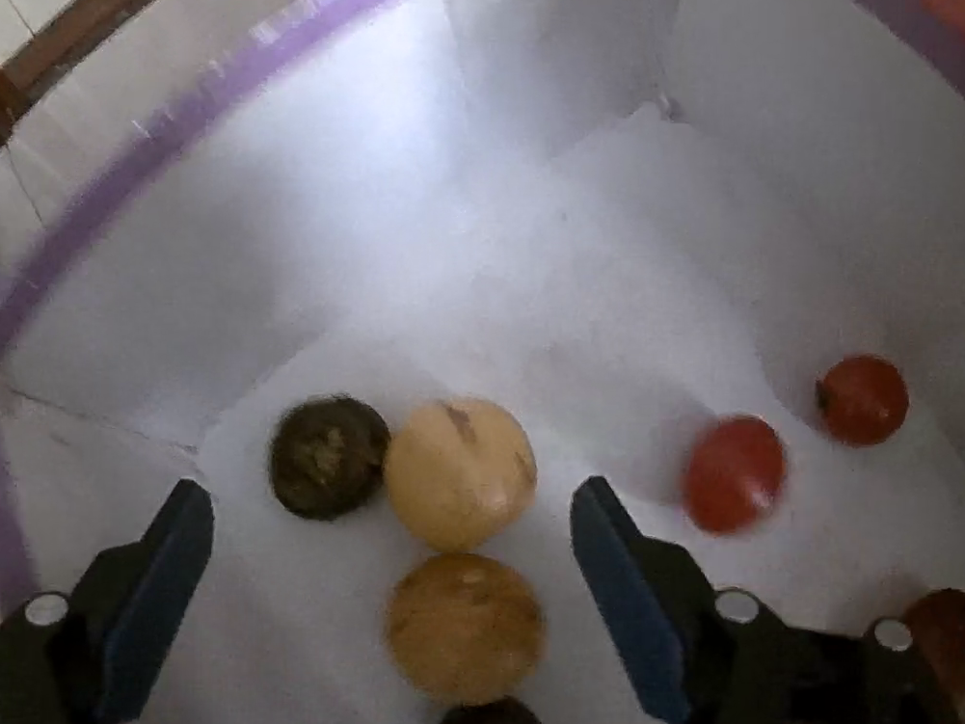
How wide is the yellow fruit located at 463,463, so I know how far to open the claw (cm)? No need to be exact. 4
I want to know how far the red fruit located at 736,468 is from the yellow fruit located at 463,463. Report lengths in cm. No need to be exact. 8
